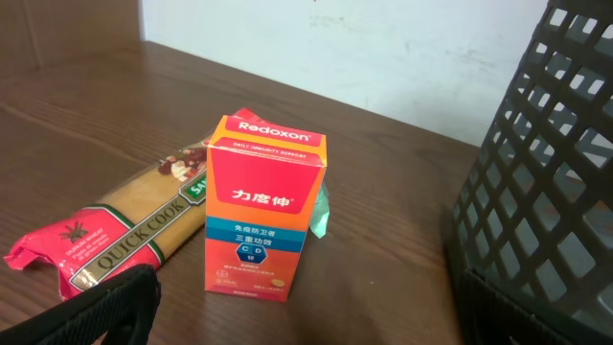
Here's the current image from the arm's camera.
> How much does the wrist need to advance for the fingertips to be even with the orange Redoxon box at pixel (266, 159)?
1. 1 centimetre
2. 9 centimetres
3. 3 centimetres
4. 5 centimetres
2
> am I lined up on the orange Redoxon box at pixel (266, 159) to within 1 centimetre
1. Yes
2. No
2
